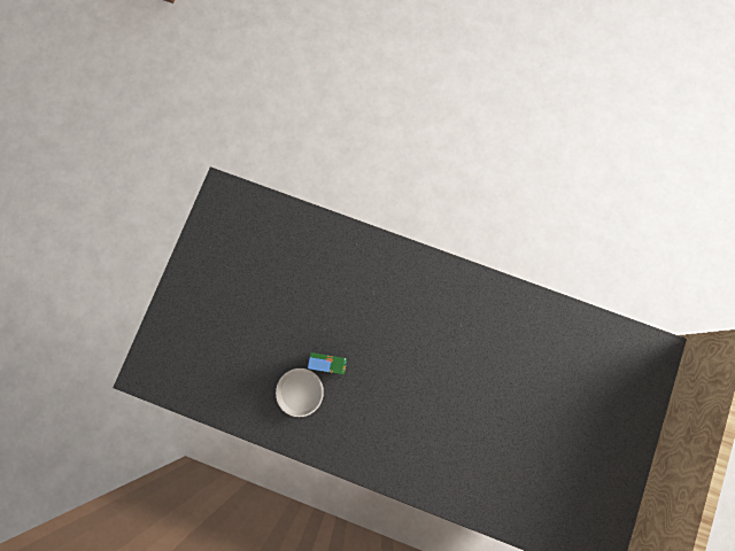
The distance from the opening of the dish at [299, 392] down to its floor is 21 mm.
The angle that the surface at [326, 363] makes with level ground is 0°.
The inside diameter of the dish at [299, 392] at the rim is 95 mm.
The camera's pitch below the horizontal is 81°.
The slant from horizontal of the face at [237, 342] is 0°.
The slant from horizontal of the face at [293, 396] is 0°.
